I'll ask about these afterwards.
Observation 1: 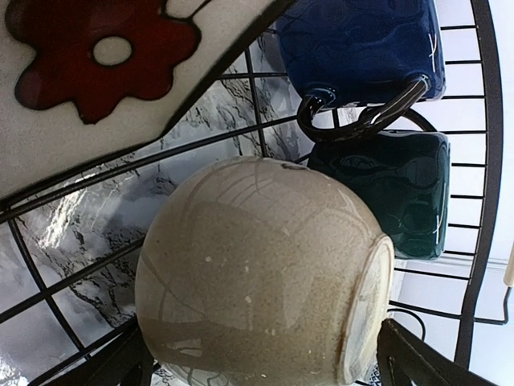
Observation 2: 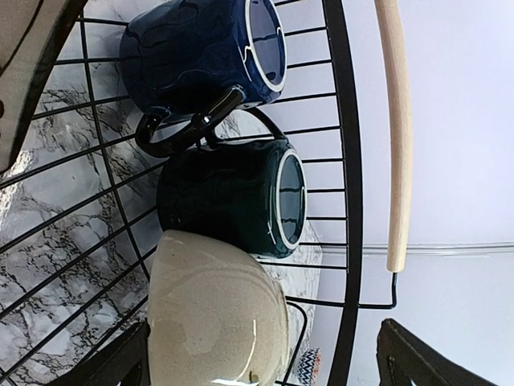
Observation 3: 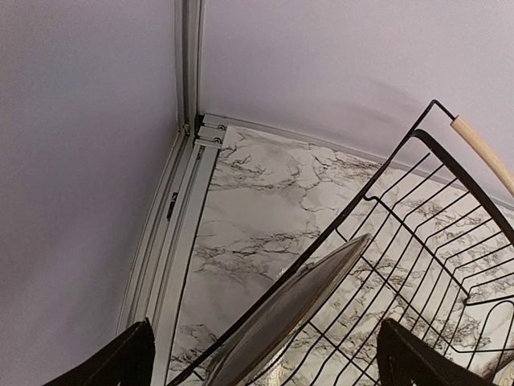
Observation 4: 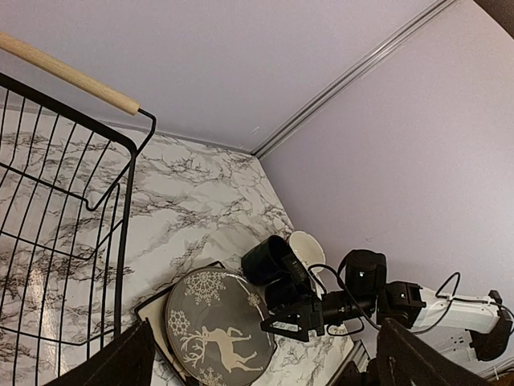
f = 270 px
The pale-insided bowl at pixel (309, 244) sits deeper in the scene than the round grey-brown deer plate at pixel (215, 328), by 28 centimeters.
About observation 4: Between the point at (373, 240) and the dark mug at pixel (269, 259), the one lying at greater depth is the point at (373, 240).
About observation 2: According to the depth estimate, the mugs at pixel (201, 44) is 12 centimeters from the camera.
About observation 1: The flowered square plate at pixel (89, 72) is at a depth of 5 centimeters.
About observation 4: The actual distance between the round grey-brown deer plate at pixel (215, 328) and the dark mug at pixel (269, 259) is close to 17 centimeters.
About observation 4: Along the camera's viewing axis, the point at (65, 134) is 40 centimeters out.
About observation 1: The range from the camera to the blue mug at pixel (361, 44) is 11 centimeters.
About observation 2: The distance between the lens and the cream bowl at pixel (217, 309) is 11 centimeters.
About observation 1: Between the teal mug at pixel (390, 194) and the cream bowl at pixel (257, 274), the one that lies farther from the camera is the teal mug.
